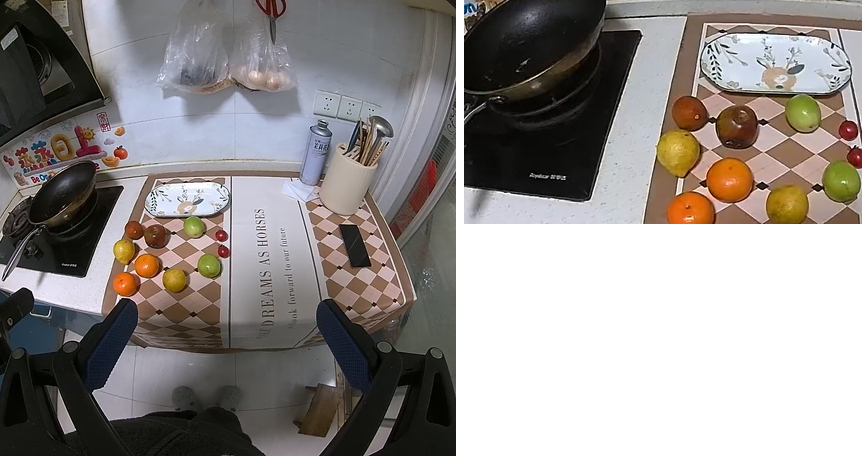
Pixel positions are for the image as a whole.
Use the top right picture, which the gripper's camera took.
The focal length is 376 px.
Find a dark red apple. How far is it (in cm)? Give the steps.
Pixel: (736, 126)
Edge pixels: (727, 108), (748, 147)
Apparent size = √((748 − 727)² + (147 − 108)²) = 44 px
Physical size ≈ 6.8 cm
Distance = focal length × physical size / apparent size = 376 × 6.8 / 44 = 58.1 cm
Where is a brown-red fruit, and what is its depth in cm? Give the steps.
Pixel: (689, 113)
Edge pixels: (681, 96), (697, 130)
Apparent size = √((697 − 681)² + (130 − 96)²) = 38 px
Physical size ≈ 5.9 cm
Distance = focal length × physical size / apparent size = 376 × 5.9 / 38 = 58.4 cm
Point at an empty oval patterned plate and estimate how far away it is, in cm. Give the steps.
Pixel: (775, 63)
Edge pixels: (699, 60), (852, 68)
Apparent size = √((852 − 699)² + (68 − 60)²) = 153 px
Physical size ≈ 28.4 cm
Distance = focal length × physical size / apparent size = 376 × 28.4 / 153 = 69.8 cm
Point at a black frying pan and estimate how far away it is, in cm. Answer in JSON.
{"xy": [530, 48], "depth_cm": 67.8}
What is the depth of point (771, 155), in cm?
57.8
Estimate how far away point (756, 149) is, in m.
0.585
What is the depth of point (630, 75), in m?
0.703
